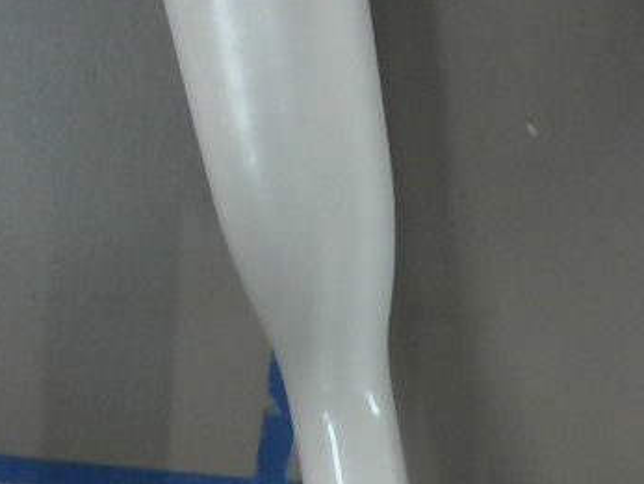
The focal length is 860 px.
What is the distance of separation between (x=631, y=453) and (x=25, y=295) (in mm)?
183

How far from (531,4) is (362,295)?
91 mm

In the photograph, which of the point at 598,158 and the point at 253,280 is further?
the point at 598,158

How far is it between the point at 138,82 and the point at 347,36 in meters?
0.073

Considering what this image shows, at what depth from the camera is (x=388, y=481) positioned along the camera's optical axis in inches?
7.44

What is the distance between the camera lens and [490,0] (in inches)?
8.43

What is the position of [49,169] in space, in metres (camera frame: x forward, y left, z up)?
(0.220, 0.071, 0.019)

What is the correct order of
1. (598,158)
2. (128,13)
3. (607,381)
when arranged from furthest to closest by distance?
(607,381), (598,158), (128,13)

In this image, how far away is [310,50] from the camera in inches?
6.32

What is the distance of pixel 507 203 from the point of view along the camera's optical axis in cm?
23.2

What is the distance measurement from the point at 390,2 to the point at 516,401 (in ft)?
0.394

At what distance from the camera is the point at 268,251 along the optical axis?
0.172 meters

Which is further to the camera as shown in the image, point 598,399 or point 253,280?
point 598,399

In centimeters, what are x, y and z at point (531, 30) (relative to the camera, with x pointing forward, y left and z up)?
(21.7, -5.3, 5.3)

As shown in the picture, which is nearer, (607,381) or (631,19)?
(631,19)

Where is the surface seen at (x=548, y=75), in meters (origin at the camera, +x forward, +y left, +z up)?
(0.221, -0.058, 0.043)

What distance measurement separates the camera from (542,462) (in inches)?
10.23

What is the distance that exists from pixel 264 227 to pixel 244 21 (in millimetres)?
40

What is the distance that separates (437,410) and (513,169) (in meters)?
0.074

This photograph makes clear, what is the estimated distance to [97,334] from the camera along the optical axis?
236 millimetres

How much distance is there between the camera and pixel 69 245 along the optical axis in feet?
0.746

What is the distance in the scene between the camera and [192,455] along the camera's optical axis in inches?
9.86

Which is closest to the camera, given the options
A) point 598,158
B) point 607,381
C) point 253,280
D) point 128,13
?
point 253,280
